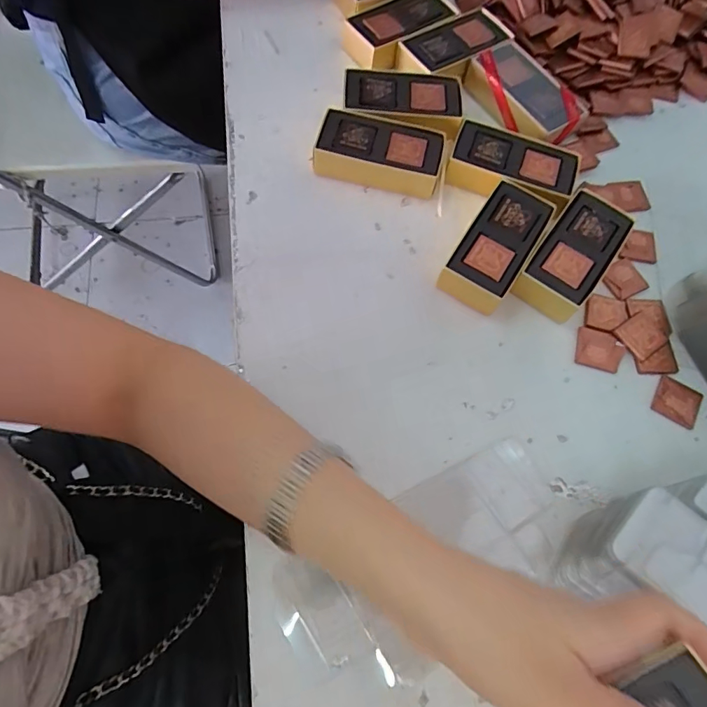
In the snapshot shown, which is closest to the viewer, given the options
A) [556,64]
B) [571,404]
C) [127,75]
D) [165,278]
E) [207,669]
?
[571,404]

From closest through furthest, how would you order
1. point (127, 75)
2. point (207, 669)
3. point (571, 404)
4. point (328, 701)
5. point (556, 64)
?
point (328, 701) → point (571, 404) → point (207, 669) → point (556, 64) → point (127, 75)

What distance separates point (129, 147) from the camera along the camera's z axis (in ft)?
2.558

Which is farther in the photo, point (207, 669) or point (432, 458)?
point (207, 669)

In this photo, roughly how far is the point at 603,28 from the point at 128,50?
2.137ft

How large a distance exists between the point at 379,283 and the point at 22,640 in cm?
32.3

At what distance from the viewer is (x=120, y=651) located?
1.261 ft

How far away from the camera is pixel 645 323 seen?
0.387 m

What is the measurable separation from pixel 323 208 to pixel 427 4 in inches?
10.24

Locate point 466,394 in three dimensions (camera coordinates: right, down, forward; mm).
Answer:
(90, 33, 366)

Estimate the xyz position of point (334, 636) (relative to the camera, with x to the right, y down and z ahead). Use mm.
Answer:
(-12, 184, 298)

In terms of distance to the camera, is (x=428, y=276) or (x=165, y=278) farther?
(x=165, y=278)

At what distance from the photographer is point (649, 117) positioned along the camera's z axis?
0.486 meters

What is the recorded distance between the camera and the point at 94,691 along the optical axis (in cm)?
36.0

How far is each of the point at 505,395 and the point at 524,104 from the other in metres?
0.290

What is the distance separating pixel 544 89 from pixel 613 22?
15.1cm

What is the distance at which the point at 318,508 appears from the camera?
229 mm

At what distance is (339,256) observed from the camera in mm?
406

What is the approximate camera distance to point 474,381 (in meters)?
0.371

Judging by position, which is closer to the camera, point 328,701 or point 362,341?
point 328,701

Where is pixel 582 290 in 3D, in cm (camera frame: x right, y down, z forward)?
(18.5, -5.1, 37.2)

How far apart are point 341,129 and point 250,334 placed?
0.670ft

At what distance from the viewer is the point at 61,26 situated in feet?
2.057
